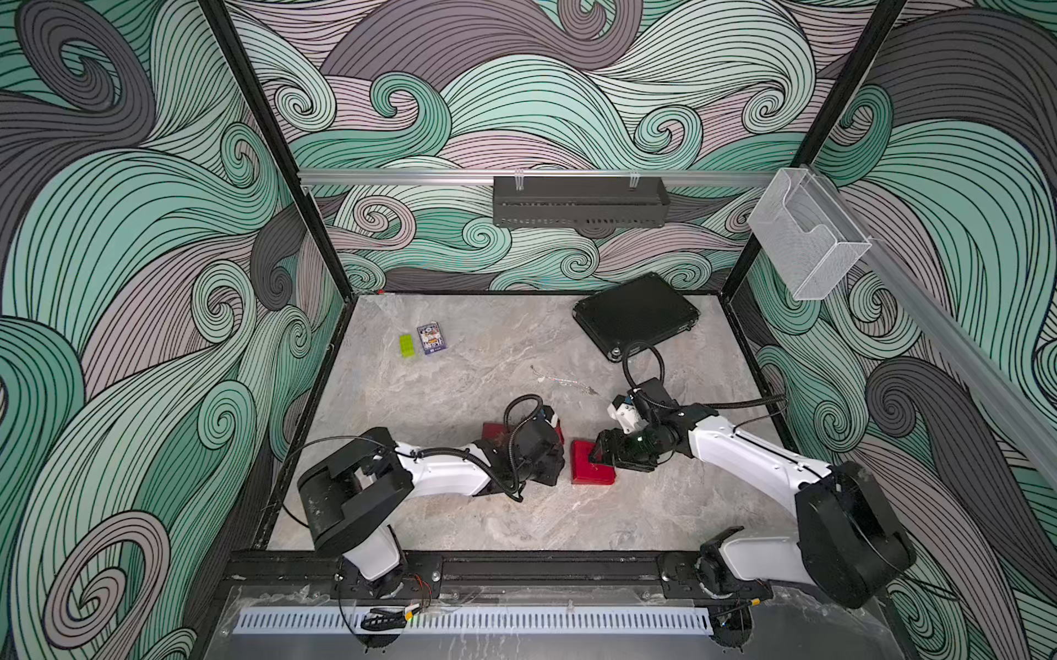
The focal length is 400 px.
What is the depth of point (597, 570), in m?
0.764
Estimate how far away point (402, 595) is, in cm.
72.8
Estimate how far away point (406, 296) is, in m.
1.243
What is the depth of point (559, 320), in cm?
117.5
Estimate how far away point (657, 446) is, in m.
0.714
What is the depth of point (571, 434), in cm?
93.7
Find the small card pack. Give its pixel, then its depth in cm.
(431, 337), 110.4 cm
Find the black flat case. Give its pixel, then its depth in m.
(624, 330), 1.084 m
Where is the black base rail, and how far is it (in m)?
(671, 576), 0.733 m
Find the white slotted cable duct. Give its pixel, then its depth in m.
(571, 620), 0.709 m
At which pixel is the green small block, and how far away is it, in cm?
(407, 347), 108.7 cm
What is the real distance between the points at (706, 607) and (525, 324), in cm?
74.8
